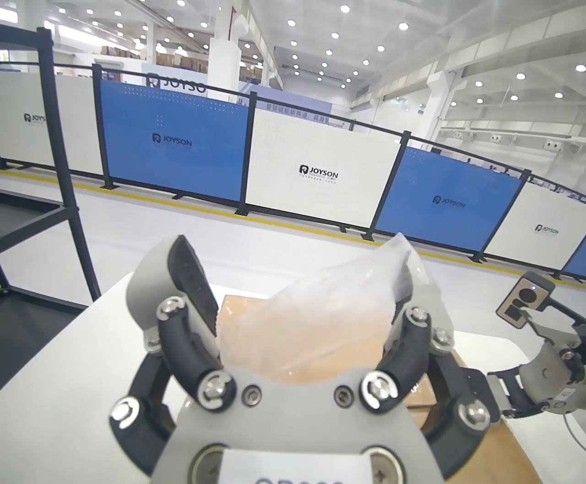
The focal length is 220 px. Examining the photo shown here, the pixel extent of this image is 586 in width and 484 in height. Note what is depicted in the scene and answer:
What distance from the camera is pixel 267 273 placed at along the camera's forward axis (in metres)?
1.67

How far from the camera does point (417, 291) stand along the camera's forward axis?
0.301 feet

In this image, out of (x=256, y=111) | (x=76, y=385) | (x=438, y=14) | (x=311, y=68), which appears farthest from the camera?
(x=311, y=68)

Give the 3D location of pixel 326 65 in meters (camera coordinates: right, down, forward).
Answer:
(0.627, -4.202, 5.065)

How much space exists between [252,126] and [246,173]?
1.485 feet

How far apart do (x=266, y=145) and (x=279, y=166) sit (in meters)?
0.23

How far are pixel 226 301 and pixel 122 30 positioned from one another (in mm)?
5823

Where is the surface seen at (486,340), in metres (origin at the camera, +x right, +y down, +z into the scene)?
(0.474, 0.252, 0.527)

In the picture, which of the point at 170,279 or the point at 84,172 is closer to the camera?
the point at 170,279

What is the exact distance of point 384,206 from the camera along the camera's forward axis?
2428 millimetres

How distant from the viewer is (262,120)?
2069 millimetres

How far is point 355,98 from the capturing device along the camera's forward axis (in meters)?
5.38

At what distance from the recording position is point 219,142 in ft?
6.98

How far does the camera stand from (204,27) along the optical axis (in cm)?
358.1

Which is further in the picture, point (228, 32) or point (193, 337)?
point (228, 32)

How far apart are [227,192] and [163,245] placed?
245.5 cm

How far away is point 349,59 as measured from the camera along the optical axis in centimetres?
447.9

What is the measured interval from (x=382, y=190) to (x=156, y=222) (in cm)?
227.3

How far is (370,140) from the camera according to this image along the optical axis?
2.12 metres

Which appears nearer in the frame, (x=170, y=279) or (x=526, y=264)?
(x=170, y=279)

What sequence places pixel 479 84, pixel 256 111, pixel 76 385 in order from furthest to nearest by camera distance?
pixel 479 84, pixel 256 111, pixel 76 385

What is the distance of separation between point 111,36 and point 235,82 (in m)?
2.56

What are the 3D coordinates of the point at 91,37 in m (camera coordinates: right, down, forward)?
(-3.531, -3.461, 3.252)
